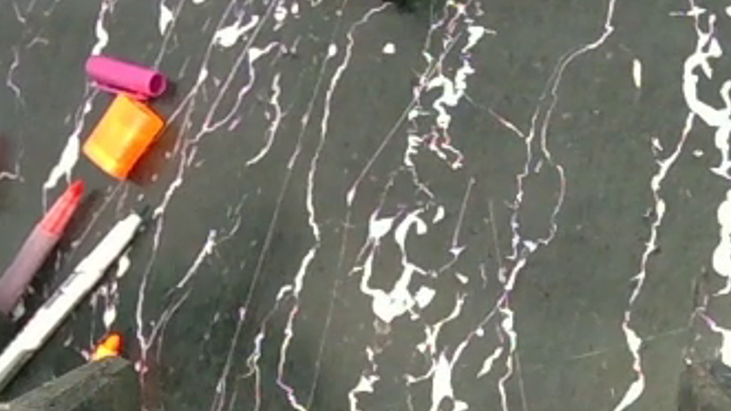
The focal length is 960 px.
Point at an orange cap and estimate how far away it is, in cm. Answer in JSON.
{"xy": [129, 129], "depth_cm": 40.9}
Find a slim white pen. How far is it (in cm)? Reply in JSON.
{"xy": [115, 244], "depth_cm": 40.5}
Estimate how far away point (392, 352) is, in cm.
34.3
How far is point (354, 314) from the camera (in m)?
0.353
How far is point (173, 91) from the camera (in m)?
0.422
